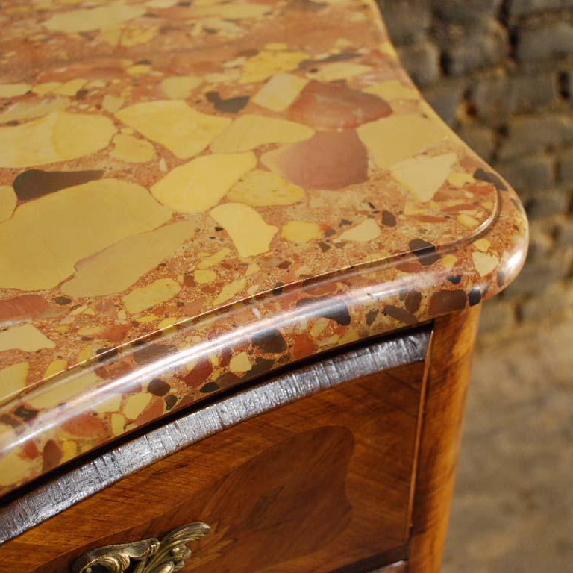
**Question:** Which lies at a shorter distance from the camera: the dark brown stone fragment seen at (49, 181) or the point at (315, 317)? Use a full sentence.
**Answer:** Of the point at (315, 317) and the dark brown stone fragment seen at (49, 181), the one nearer the lens is the point at (315, 317).

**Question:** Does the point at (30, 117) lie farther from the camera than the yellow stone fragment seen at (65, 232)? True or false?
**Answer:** True

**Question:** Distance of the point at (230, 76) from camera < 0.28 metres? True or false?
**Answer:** False

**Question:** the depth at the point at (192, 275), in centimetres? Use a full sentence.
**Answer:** From the lens, the point at (192, 275) is about 52.3 centimetres away.

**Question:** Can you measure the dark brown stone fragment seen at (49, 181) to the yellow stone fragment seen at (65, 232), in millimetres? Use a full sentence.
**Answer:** The distance separating the dark brown stone fragment seen at (49, 181) and the yellow stone fragment seen at (65, 232) is roughly 48 millimetres.

